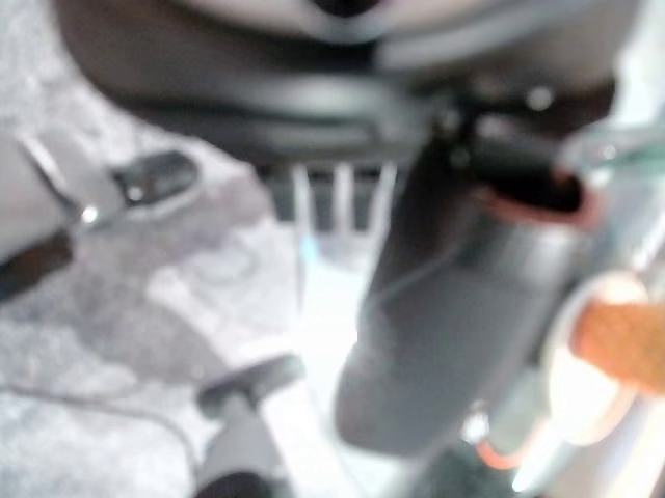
point (173,119) depth from viewpoint (m): 0.055
point (316,455) range from camera (m): 0.617
range offset point (265,253) behind point (17,220) (m): 0.373
point (606,379) depth value (m): 0.335
point (488,135) camera distance (m): 0.052
camera depth of point (444,363) (m): 0.068
